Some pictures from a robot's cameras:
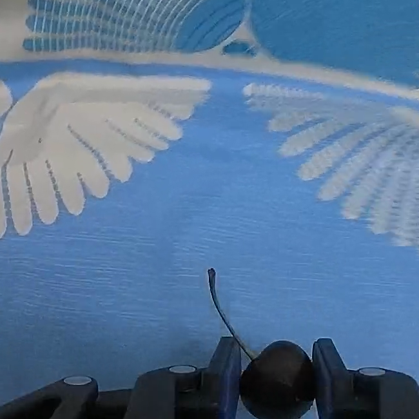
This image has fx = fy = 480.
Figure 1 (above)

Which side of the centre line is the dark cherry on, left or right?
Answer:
right
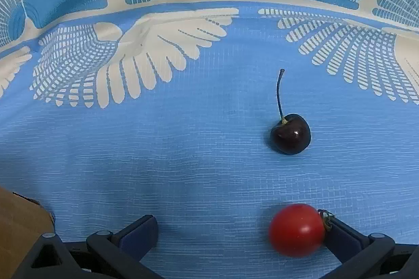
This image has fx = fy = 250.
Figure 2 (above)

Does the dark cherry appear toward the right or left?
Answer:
right
